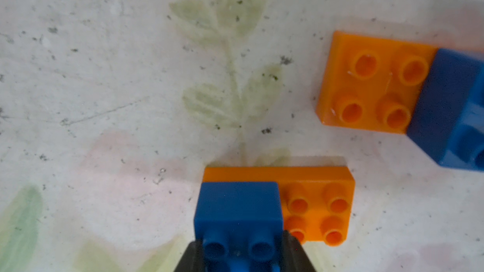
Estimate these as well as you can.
<question>If you stuck a marker halfway between the blue square brick at pixel (239, 210) and the long orange brick at pixel (314, 206), which side of the marker would the long orange brick at pixel (314, 206) be on, left or right?</question>
<answer>right</answer>
<question>Which way would a fan aimed from the long orange brick at pixel (314, 206) at the blue square brick at pixel (239, 210) push the air, left or right as seen by the camera?</question>
<answer>left</answer>
